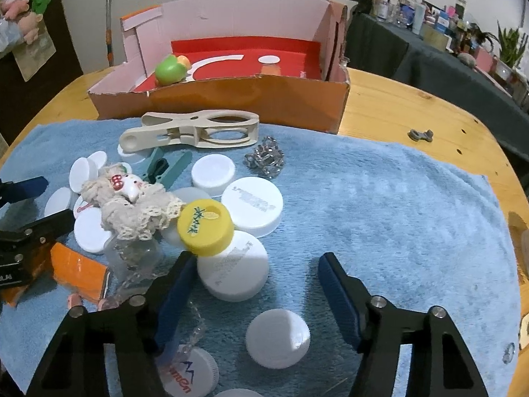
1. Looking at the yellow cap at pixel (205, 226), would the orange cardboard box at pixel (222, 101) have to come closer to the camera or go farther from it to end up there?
closer
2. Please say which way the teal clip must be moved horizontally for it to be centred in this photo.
right
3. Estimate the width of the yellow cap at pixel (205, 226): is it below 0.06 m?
Yes.
